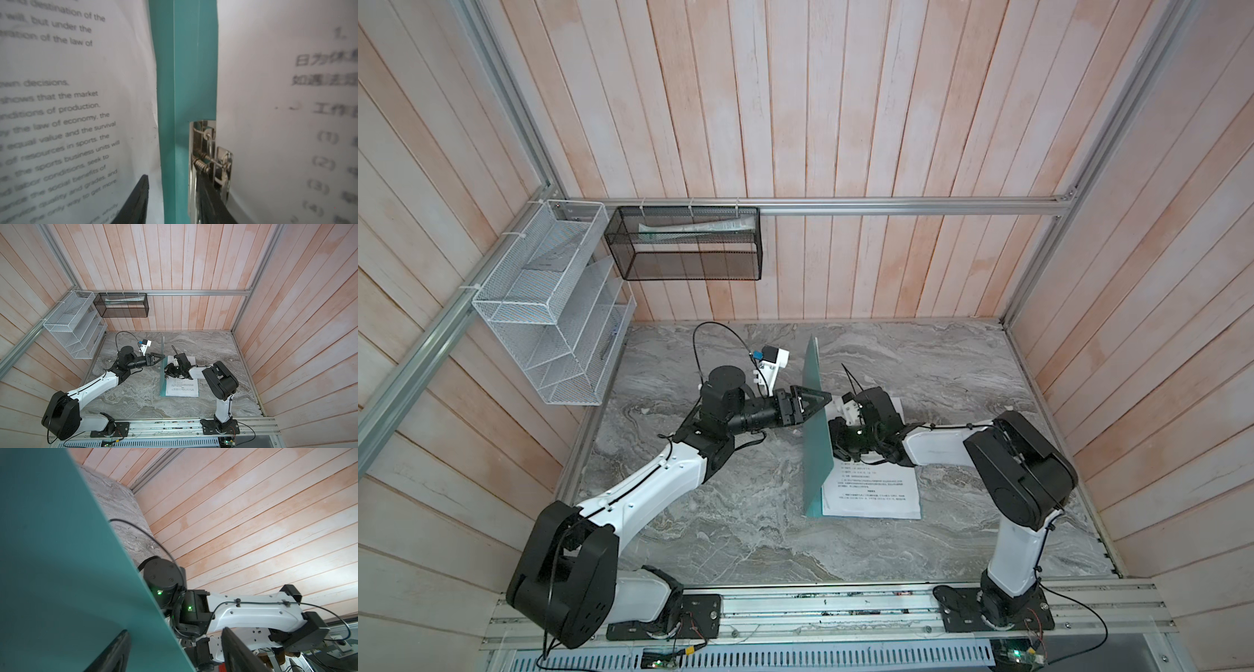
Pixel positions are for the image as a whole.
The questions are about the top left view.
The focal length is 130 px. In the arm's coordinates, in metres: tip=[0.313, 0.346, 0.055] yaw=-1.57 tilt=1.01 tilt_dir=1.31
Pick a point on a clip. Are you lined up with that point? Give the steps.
Clip: pixel (211, 155)
Going straight down, the gripper lands at: (189, 170)
Error right in the image ≈ 0.015 m
Error up in the image ≈ 0.019 m
Image right, in the arm's axes = (cos(yaw), sin(yaw)) = (cos(-1.57), sin(-1.57)) = (0.001, -1.000)
Image up, in the arm's axes = (-sin(yaw), cos(yaw)) = (1.000, 0.001)
Move = error right × image right + error up × image up = 0.015 × (0.001, -1.000) + 0.019 × (1.000, 0.001) = (0.019, -0.015) m
Goal = tip + move = (0.313, 0.346) + (0.019, -0.015) = (0.332, 0.331) m
Length of the move = √(0.019² + (-0.015)²) = 0.024 m
Lined up (within 0.02 m)? 0.024 ≥ 0.02, so no
